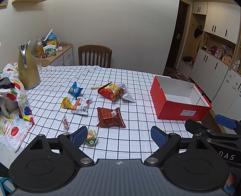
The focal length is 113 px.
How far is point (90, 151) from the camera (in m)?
0.339
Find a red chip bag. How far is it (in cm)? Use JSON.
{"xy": [110, 91], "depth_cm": 51.8}
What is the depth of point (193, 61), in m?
2.382
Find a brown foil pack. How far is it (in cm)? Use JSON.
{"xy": [110, 116], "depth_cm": 41.4}
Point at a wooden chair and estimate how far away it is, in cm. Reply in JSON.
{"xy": [95, 55], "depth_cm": 137.3}
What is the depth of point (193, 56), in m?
2.561
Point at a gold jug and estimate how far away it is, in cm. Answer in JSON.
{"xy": [28, 68], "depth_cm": 47.9}
